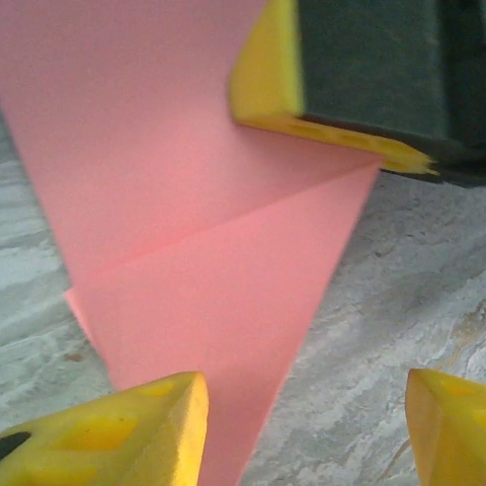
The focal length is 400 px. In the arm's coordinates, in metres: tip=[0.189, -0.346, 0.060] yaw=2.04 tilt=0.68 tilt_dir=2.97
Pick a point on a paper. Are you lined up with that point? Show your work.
Paper: pixel (200, 227)
Where the gripper would land if it went straight down: (248, 359)
Offset right in the image ~ -0.017 m
Offset up in the image ~ 0.042 m
Image right, in the arm's axes = (cos(yaw), sin(yaw)) = (cos(2.04), sin(2.04)) = (-0.452, 0.892)
Image up, in the arm's axes = (-sin(yaw), cos(yaw)) = (-0.892, -0.452)
Move = offset right * image right + offset up * image up = -0.017 * (-0.452, 0.892) + 0.042 * (-0.892, -0.452) = (-0.030, -0.034) m
Goal = tip + move = (0.189, -0.346) + (-0.030, -0.034) = (0.159, -0.380) m
Distance to move = sqrt((-0.030)**2 + (-0.034)**2) = 0.045 m
Lined up (within 0.02 m)? 0.045 >= 0.02, so no
